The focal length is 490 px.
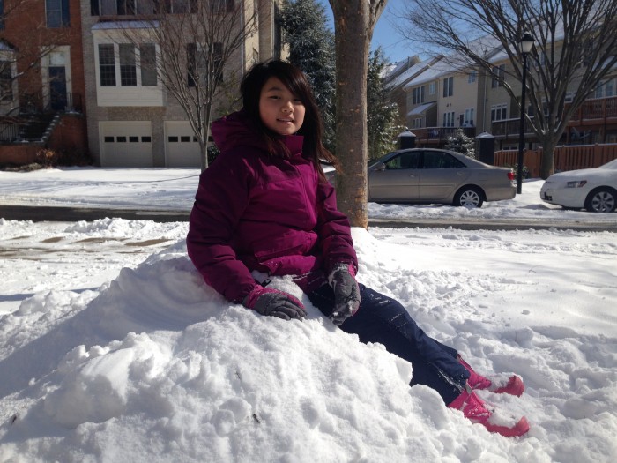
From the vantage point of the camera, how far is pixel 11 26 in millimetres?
23828

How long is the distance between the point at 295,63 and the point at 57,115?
12461mm

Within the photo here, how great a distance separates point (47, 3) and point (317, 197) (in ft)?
92.9

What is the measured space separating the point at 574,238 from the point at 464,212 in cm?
336

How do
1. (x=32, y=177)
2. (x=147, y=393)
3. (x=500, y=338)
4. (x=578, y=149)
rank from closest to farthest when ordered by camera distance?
(x=147, y=393) < (x=500, y=338) < (x=32, y=177) < (x=578, y=149)

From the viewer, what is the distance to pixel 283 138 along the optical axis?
2.57 meters

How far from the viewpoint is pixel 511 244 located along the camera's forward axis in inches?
277

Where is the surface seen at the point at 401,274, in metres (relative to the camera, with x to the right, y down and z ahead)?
(0.91, 0.42, 4.78)

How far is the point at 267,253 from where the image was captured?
2.42 m

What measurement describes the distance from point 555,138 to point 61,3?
80.0 ft

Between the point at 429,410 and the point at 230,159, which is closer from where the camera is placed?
the point at 429,410

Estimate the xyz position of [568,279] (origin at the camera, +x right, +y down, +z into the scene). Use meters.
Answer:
(2.56, 0.47, 4.82)

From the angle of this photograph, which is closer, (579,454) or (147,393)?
(147,393)

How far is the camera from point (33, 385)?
214 cm

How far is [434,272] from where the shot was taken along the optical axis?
4.93 m

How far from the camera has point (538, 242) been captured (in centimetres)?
757

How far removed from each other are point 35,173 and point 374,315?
22.2 m

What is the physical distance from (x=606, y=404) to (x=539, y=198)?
12.6 m

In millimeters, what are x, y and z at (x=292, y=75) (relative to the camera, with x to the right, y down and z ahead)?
(-84, -804, 2529)

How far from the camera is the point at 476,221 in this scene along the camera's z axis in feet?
33.9

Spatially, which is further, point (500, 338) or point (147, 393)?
point (500, 338)

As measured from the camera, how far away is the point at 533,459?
2.12 meters

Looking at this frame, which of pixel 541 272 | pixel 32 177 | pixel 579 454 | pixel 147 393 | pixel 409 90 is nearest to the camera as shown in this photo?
pixel 147 393
